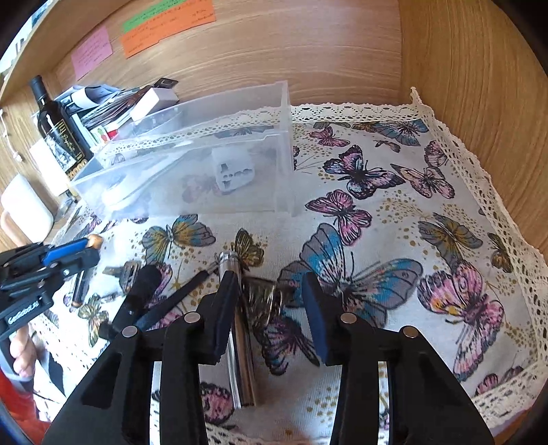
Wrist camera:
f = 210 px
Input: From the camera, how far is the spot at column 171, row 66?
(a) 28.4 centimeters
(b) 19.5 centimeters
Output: (a)
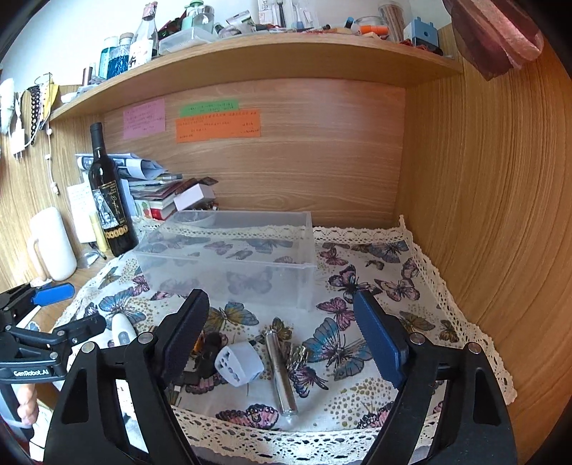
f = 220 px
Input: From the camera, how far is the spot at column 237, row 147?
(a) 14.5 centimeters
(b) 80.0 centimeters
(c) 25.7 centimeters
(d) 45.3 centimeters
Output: (d)
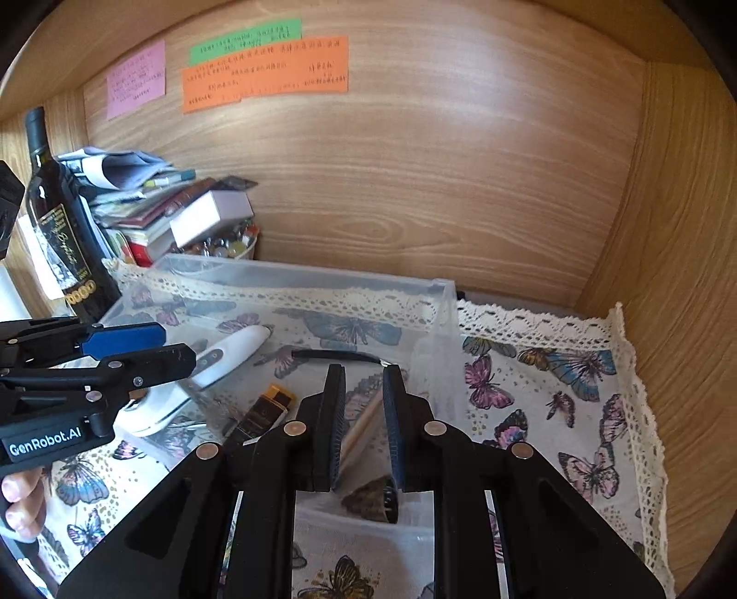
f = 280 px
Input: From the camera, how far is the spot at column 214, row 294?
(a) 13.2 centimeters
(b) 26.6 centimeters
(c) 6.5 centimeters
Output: (b)
